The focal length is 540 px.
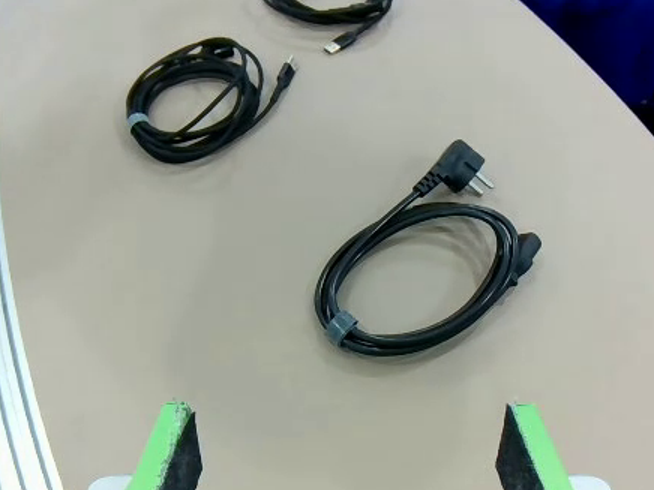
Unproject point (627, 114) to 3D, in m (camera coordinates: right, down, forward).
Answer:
(0.305, -0.138, 0.486)

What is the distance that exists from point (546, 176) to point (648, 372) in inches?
7.35

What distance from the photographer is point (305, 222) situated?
0.418 metres

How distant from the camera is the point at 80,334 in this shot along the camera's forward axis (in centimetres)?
37.0

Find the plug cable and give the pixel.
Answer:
[426, 277]

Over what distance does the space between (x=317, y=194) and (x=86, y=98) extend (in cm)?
26.4

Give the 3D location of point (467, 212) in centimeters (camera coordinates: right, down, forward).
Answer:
(10.6, -2.6, 40.0)

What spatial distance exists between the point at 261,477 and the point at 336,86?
34.6 centimetres

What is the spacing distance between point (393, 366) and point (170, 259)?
0.604 feet

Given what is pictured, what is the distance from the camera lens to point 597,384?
35.1 centimetres

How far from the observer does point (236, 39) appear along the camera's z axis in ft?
1.742

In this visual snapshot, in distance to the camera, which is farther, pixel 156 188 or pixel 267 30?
pixel 267 30

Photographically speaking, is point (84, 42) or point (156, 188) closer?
point (156, 188)

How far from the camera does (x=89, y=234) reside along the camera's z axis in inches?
16.29

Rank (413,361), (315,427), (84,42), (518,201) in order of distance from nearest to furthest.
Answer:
(315,427), (413,361), (518,201), (84,42)

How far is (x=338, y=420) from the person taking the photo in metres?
0.342

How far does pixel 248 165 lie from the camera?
0.446 meters

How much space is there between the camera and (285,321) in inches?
14.84
